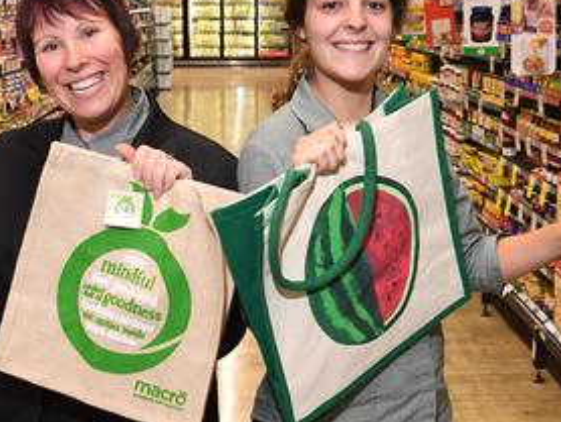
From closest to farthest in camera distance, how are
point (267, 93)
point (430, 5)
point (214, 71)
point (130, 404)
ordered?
point (130, 404) < point (430, 5) < point (267, 93) < point (214, 71)

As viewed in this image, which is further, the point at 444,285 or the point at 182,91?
the point at 182,91

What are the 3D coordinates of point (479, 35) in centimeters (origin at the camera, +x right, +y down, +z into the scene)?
(104, -93, 507)

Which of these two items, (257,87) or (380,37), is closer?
(380,37)

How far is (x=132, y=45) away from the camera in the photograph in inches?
64.8

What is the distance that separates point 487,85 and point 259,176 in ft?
13.6

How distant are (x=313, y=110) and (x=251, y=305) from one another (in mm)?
458

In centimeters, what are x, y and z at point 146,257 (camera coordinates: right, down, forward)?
(-21, 7, 143)

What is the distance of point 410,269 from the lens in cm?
159

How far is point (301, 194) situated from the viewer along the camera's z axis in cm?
142

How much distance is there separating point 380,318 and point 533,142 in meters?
3.42

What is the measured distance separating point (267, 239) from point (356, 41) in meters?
0.47

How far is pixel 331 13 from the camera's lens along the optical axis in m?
1.69

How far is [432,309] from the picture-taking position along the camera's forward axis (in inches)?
64.8

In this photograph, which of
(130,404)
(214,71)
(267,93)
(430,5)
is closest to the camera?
(130,404)

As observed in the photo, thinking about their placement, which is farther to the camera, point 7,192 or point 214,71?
point 214,71

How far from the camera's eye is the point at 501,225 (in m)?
5.40

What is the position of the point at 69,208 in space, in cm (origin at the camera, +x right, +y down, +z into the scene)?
(-33, 0, 144)

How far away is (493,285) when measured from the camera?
5.74 ft

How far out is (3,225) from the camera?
1.57 metres

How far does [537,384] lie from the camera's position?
467 centimetres

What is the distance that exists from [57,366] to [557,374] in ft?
12.1

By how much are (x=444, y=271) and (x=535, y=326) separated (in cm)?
323
